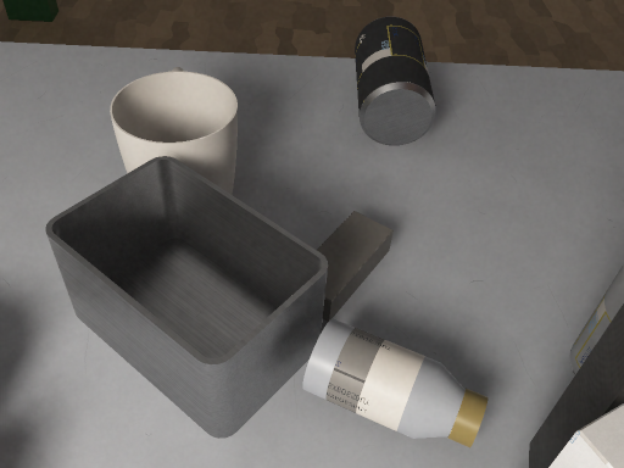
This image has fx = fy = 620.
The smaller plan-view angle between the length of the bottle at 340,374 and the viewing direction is 68 deg.
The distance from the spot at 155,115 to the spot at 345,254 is 19.2 cm.
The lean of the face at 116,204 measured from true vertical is 0 deg.
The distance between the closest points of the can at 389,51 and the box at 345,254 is 10.8 cm.
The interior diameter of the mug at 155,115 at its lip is 8.7 cm.
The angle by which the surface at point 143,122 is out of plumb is 4 deg.
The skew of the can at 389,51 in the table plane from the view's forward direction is 2 deg.
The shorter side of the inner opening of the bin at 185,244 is 8.9 cm.
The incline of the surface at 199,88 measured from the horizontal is 88 deg.
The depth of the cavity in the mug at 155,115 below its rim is 7.9 cm.
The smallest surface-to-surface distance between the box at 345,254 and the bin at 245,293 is 1.0 cm.
